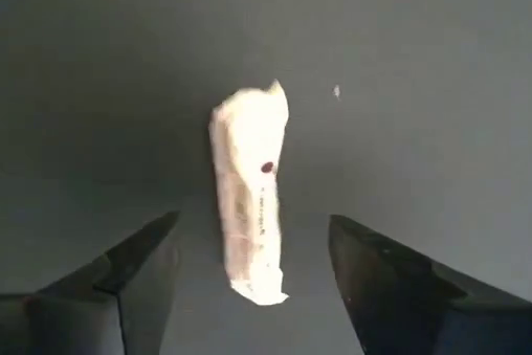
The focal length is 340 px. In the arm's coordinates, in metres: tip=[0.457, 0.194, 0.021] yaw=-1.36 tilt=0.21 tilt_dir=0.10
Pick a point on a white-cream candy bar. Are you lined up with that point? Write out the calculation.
White-cream candy bar: at (251, 197)
Spot straight below the gripper: (258, 216)
Gap right in the image ≈ -0.002 m
Gap up in the image ≈ 0.008 m
Image right, in the arm's axes = (cos(yaw), sin(yaw)) = (cos(-1.36), sin(-1.36)) = (0.209, -0.978)
Image up, in the arm's axes = (-sin(yaw), cos(yaw)) = (0.978, 0.209)
Move = gap right × image right + gap up × image up = -0.002 × (0.209, -0.978) + 0.008 × (0.978, 0.209) = (0.007, 0.004) m
Target = tip + move = (0.457, 0.194) + (0.007, 0.004) = (0.464, 0.198) m
Length of the move = √(0.007² + 0.004²) = 0.008 m
Lined up (within 0.02 m)? 0.008 < 0.02, so yes
